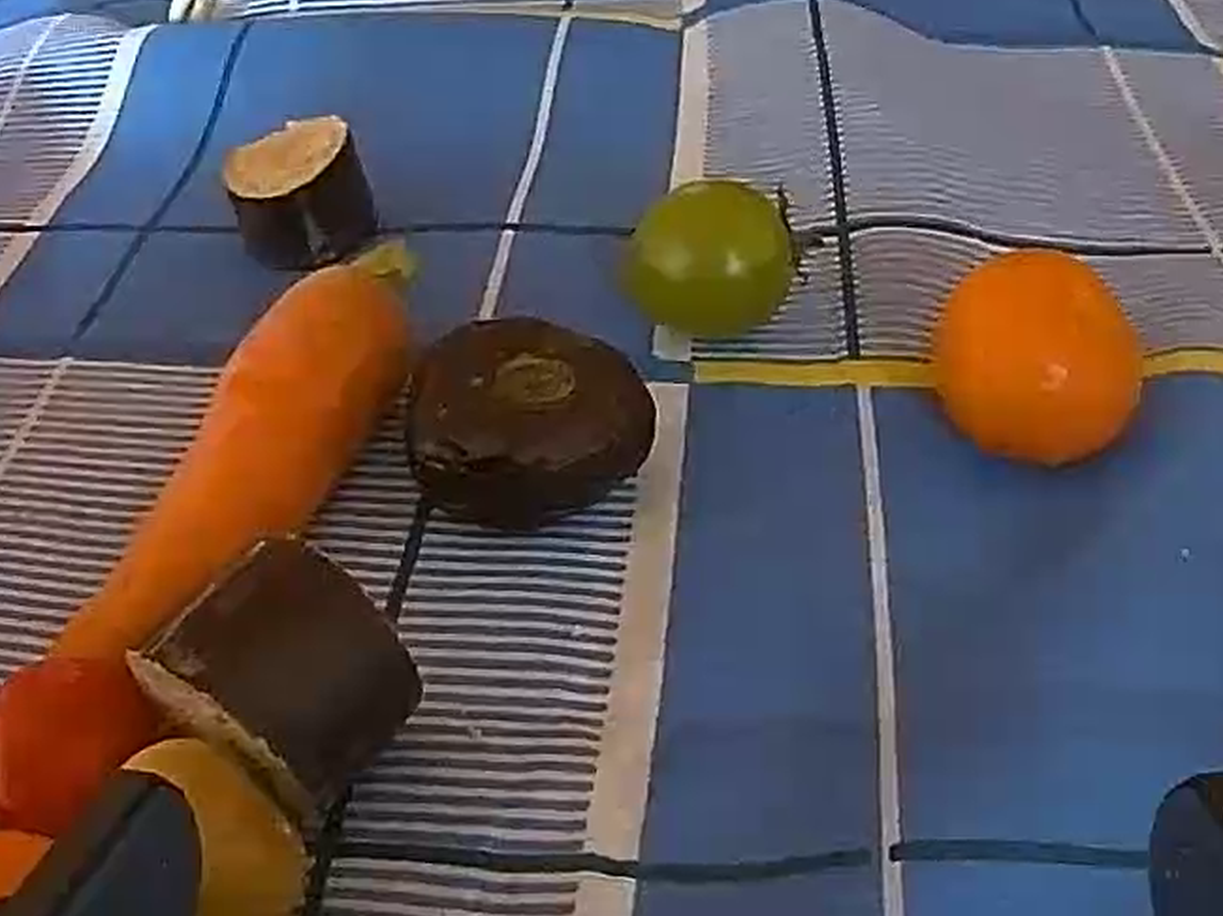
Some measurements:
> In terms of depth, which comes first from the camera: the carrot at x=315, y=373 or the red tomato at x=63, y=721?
the red tomato
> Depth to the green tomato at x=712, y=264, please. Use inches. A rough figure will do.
9 in
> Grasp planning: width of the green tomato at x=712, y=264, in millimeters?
32 mm
